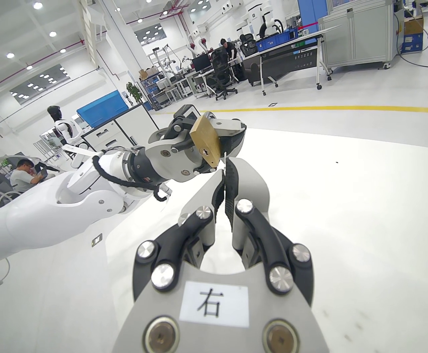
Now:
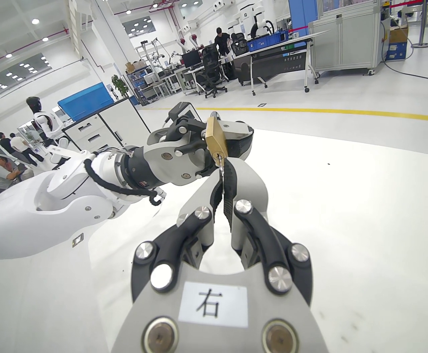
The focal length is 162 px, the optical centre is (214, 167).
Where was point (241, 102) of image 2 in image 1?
[252, 102]
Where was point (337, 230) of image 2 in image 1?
[343, 229]
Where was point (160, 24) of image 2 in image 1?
[171, 30]
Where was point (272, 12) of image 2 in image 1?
[281, 10]
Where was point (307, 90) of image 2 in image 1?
[319, 87]
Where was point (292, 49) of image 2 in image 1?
[302, 46]
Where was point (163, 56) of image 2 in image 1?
[174, 61]
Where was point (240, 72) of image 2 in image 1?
[250, 72]
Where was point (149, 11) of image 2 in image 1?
[160, 18]
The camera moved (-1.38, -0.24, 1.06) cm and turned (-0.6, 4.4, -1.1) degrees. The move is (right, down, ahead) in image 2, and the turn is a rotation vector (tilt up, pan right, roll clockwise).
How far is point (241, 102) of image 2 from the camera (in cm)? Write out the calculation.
In image 1: (252, 102)
Lens distortion: small
Without the rotation = (252, 102) rotated by (0.6, -4.4, 1.1) degrees = (240, 102)
Shift in x = 240 − 241 = -1 px, too small to triangulate
Estimated depth ≈ 320.6 cm
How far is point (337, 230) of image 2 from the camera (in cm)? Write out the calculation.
In image 1: (343, 229)
Lens distortion: too large to triangulate
Estimated depth ≈ 23.4 cm
